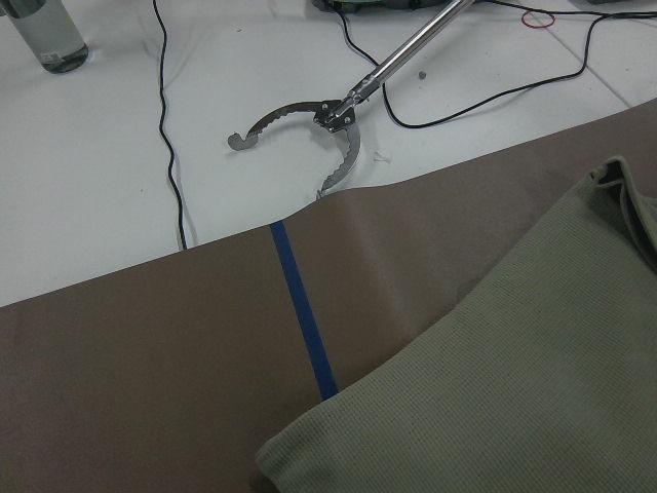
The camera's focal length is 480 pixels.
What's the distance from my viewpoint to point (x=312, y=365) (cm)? 29.1 cm.
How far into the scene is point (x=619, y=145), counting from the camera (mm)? 359 mm.
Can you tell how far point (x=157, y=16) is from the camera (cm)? 73.9 cm.
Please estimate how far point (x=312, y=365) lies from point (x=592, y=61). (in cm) 52.7 cm.
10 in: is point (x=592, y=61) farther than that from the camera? Yes.
